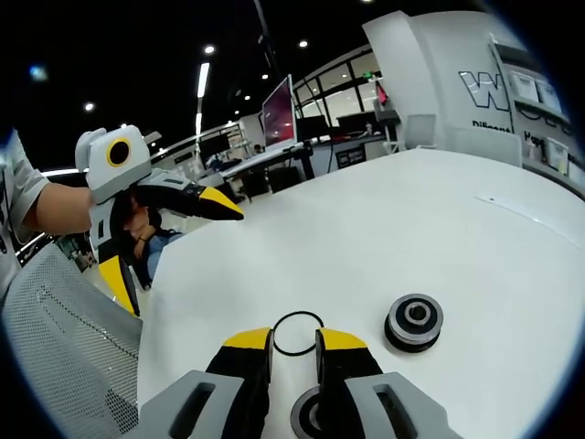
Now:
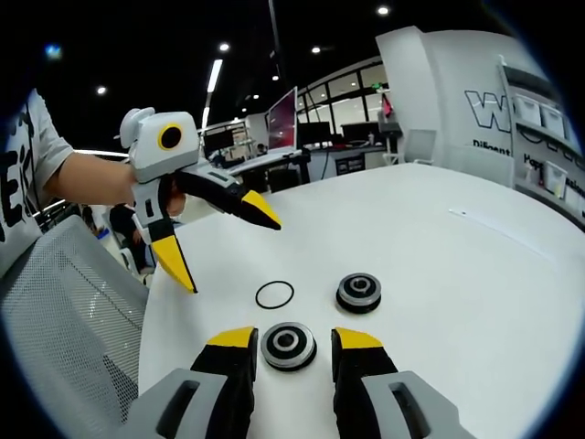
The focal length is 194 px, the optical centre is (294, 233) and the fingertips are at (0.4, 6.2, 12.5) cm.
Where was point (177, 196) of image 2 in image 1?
[139, 211]
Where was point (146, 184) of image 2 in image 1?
[103, 204]
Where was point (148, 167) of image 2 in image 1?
[101, 187]
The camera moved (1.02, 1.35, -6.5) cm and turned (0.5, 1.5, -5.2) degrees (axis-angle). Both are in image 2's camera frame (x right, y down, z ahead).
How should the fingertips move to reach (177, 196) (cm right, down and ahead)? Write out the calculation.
Match in image 1: (139, 211)
Lens distortion: too large to triangulate
Estimated depth: about 19.9 cm
Right of the camera: about -13.9 cm
Down from the camera: about -4.5 cm
Offset = (right, down, depth) - fingertips = (-13.9, -4.5, 19.9) - (0.4, 6.2, 12.5) = (-14.3, -10.7, 7.4) cm
If I closed now, would that point be between the fingertips? no
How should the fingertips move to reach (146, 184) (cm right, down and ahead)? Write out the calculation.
Match in image 1: (103, 204)
Lens distortion: too large to triangulate
Estimated depth: about 14.9 cm
Right of the camera: about -14.8 cm
Down from the camera: about -5.0 cm
Offset = (right, down, depth) - fingertips = (-14.8, -5.0, 14.9) - (0.4, 6.2, 12.5) = (-15.2, -11.2, 2.4) cm
If I closed now, would that point be between the fingertips? no
